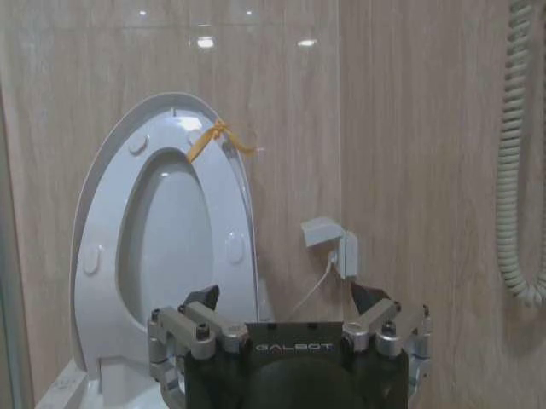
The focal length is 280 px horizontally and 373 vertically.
Prompt: How much distance lies between the surface at (291, 89) and the surface at (172, 213), point to point?
[A] 109.1 cm
[B] 49.6 cm
Response: B

Prompt: how far is it the surface at (217, 34) to the surface at (530, 295)
[A] 231.3 cm
[B] 52.7 cm
[C] 141.3 cm
[D] 86.3 cm
Response: D

Prompt: Between the surface at (110, 48) and the surface at (435, 70), what's the distance?
[A] 87.1 cm
[B] 40.8 cm
[C] 186.0 cm
Response: A

